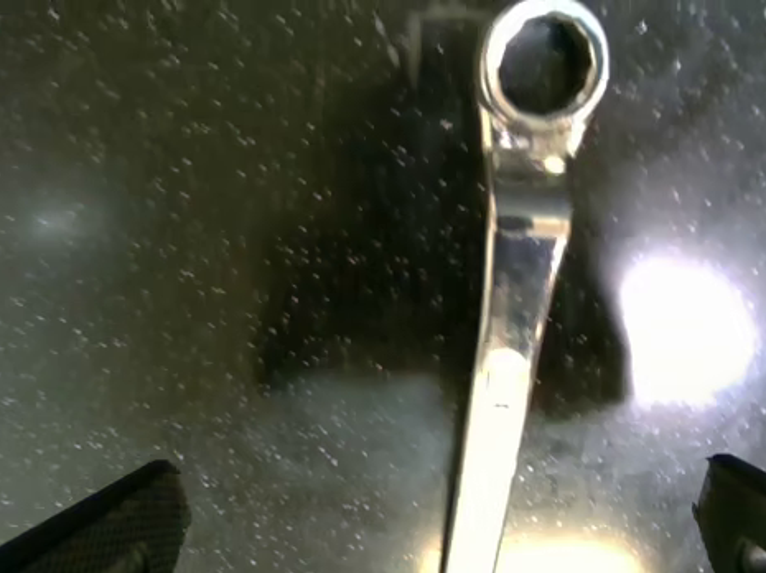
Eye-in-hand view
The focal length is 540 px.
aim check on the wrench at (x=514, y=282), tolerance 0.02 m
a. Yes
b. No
b. No
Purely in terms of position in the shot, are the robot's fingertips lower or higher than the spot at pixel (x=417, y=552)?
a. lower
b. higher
b. higher
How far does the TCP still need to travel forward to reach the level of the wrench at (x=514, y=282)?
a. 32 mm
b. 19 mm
b. 19 mm
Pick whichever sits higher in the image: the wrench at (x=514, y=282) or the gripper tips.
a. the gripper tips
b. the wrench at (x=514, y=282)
b. the wrench at (x=514, y=282)
